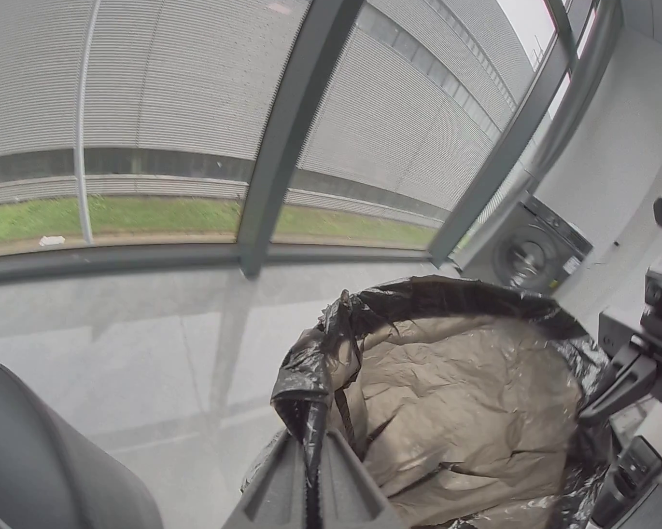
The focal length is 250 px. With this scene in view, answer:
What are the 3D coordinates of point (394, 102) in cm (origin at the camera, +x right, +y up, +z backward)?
(25.7, 64.6, -90.5)

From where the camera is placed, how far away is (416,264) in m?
1.73

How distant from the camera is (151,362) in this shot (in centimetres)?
53.0

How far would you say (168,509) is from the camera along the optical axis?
0.963 feet

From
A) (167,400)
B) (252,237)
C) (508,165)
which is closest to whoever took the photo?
(167,400)

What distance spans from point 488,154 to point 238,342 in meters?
1.77

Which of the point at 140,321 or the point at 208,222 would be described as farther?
the point at 208,222

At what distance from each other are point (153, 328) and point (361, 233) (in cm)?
111.0

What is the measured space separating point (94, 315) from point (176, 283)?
29.3 cm

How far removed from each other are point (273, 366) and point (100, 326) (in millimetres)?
536

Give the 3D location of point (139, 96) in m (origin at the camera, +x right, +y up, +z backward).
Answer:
(-0.499, 0.476, -0.496)

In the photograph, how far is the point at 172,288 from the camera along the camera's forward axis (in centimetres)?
75.0

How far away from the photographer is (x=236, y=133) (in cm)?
73.3

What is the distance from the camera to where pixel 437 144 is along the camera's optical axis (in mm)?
1181

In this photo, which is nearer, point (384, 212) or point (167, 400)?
point (167, 400)

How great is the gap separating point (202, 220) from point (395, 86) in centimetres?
90.3

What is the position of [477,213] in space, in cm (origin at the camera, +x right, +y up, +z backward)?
(100.5, 36.3, -160.1)

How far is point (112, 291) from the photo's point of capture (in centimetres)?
62.7

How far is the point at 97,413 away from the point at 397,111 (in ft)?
4.54

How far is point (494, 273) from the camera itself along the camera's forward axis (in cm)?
163.1

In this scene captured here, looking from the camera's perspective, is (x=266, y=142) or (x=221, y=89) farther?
(x=266, y=142)

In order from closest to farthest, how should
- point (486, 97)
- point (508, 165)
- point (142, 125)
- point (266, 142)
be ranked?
point (142, 125) → point (266, 142) → point (486, 97) → point (508, 165)

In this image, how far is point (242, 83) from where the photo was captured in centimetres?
63.1
